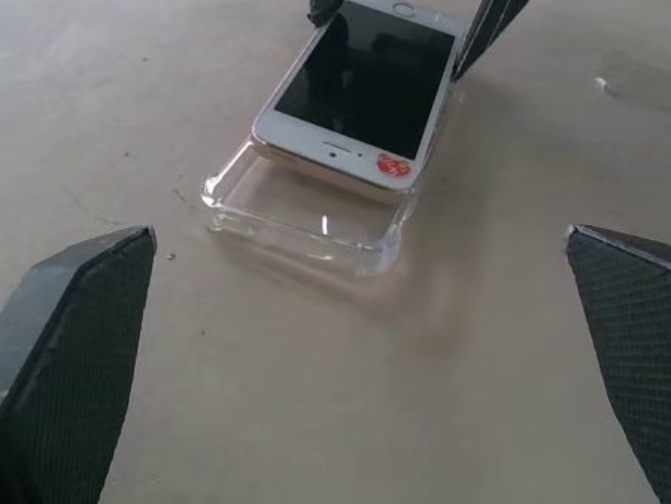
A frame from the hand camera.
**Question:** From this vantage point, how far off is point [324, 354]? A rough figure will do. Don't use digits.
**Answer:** fourteen centimetres

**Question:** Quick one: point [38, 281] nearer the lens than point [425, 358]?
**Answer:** yes

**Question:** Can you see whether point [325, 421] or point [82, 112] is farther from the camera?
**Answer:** point [82, 112]

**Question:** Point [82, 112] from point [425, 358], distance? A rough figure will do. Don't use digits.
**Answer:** fourteen centimetres

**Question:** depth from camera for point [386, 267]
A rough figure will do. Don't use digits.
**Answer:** seventeen centimetres

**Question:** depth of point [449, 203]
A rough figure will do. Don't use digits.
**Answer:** nineteen centimetres

